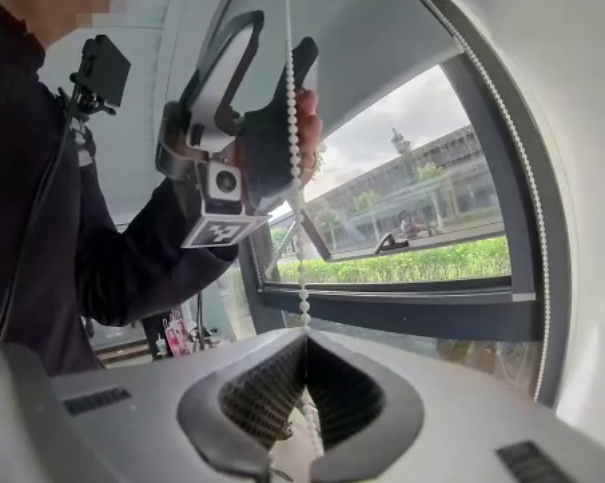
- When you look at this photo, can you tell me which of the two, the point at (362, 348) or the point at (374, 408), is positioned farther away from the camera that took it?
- The point at (362, 348).
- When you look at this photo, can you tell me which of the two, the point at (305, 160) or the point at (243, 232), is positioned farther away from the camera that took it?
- The point at (243, 232).
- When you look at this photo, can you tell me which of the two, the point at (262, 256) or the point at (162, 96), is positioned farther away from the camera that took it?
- The point at (162, 96).
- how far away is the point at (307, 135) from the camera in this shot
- ~14.1 cm.
